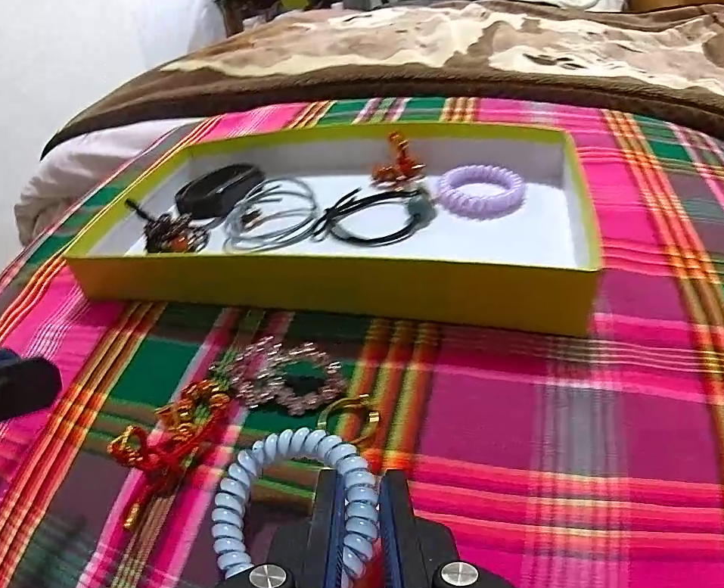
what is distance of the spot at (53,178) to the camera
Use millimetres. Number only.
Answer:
675
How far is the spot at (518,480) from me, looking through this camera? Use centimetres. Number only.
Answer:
13.5
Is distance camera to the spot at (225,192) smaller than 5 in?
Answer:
No.
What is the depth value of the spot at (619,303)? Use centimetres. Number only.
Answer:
18.7
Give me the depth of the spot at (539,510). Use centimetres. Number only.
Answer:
12.6
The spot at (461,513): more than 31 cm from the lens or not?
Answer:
No.
